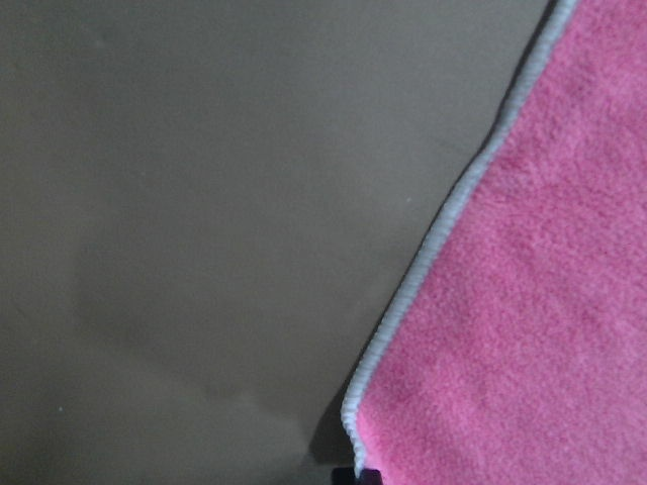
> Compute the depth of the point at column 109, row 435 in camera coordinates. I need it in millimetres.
171 mm from the camera.
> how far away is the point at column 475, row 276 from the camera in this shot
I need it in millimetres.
161 mm, roughly.
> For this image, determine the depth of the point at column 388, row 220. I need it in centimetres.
The camera is 16.2 cm from the point at column 388, row 220.
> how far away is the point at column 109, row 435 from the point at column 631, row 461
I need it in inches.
Straight line: 7.4 in.
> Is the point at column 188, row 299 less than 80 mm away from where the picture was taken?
No.
